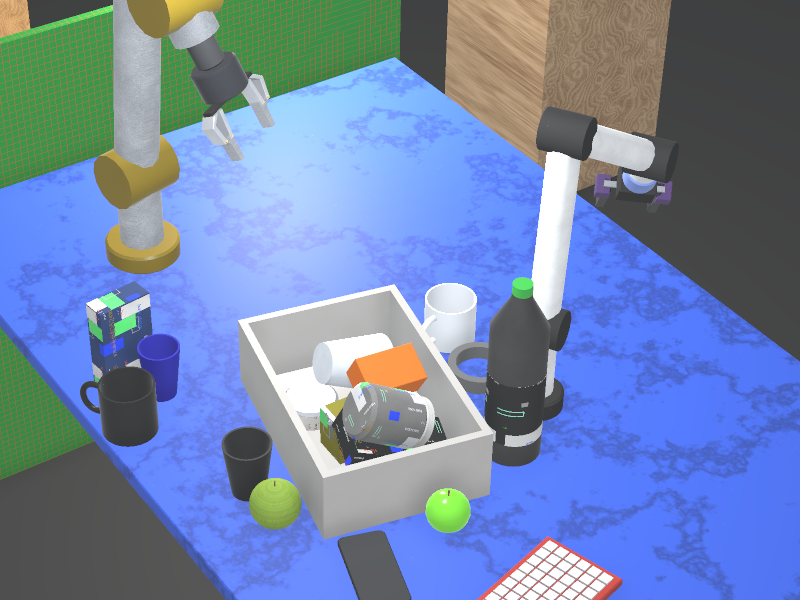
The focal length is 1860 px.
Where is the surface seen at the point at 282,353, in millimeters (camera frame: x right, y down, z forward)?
(-185, 84, 2929)

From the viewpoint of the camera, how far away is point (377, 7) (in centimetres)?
365.5

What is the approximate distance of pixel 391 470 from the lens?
8.653ft

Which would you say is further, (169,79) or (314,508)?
(169,79)

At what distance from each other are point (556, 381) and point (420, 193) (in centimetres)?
60.2

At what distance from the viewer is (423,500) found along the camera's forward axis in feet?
8.86

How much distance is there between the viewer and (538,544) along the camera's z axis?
8.693ft

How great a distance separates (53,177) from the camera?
3.39 m

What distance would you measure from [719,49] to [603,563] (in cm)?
278.2

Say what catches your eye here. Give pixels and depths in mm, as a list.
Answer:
- box (118, 327): 2843 mm
- mug (450, 316): 2961 mm

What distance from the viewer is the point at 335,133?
352.2 cm

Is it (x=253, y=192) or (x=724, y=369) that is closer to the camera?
(x=724, y=369)

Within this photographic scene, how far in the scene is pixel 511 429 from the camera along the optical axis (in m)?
2.75

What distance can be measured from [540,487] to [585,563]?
180 millimetres

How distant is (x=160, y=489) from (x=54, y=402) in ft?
3.34

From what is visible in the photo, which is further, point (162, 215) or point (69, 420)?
point (69, 420)

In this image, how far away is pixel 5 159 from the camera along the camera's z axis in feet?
10.92

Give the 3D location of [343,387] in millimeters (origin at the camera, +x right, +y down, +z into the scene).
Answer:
(-89, 137, 2930)
